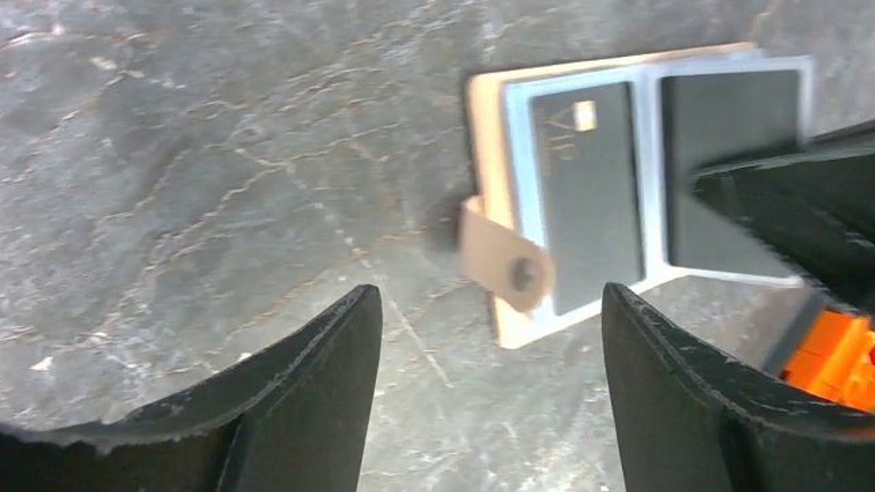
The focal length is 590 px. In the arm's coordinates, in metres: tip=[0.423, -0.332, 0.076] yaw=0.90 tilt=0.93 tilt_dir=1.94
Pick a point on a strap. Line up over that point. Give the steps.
Strap: pixel (499, 254)
Where the gripper would land: (392, 263)
Offset right in the picture ≈ 0.026 m
Offset up in the picture ≈ 0.004 m
Picture right, in the arm's axes = (cos(yaw), sin(yaw)) = (cos(0.90), sin(0.90)) = (0.622, 0.783)
Picture up, in the arm's axes = (-sin(yaw), cos(yaw)) = (-0.783, 0.622)
Move = offset right · picture right + offset up · picture up = 0.026 · (0.622, 0.783) + 0.004 · (-0.783, 0.622) = (0.013, 0.023) m
Target = tip + move = (0.423, -0.332) + (0.013, 0.023) = (0.436, -0.309) m
Distance to move = √(0.013² + 0.023²) = 0.026 m
Already lined up (within 0.02 m)? 0.026 ≥ 0.02, so no
